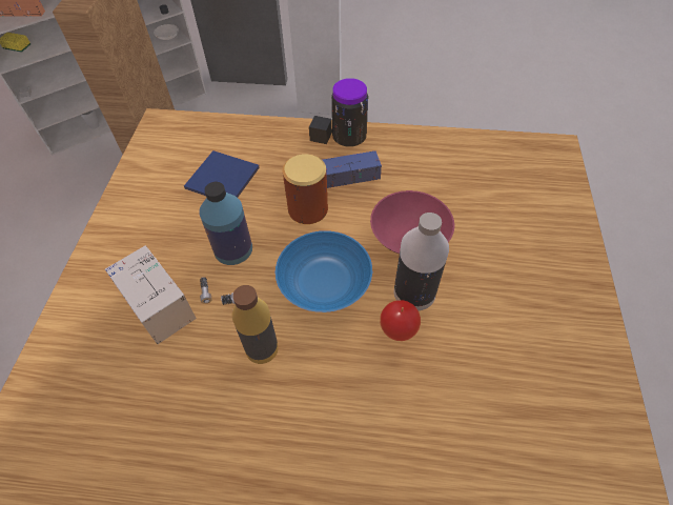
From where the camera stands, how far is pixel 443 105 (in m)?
2.498

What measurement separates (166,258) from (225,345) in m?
0.207

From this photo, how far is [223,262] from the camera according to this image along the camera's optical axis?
84.7cm

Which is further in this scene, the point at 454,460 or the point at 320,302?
the point at 320,302

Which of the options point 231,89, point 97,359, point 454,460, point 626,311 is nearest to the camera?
point 454,460

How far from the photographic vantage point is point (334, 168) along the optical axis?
92.8 centimetres

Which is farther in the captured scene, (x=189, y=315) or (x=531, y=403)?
(x=189, y=315)

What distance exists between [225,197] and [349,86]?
0.351 m

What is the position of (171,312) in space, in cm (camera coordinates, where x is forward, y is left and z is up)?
(73.8, 24.6, -9.0)

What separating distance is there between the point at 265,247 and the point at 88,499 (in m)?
0.446

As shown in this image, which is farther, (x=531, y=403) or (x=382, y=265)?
(x=382, y=265)

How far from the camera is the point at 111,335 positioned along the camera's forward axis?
2.549 ft

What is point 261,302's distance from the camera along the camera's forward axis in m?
0.655

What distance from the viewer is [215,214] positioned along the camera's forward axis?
0.756 m

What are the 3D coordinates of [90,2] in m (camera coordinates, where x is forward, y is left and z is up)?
(1.580, 0.785, 0.798)

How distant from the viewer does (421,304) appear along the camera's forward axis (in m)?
0.777

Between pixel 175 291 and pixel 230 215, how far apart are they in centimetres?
14.2

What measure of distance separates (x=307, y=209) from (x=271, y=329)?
0.822 feet

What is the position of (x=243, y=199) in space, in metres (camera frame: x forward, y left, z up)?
(0.938, 0.177, 0.101)

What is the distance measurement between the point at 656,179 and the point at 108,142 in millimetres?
2525

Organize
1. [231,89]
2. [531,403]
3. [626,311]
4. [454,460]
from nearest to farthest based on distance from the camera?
[454,460], [531,403], [626,311], [231,89]

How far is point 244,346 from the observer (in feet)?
2.330

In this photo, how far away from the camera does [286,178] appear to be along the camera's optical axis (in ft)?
2.691
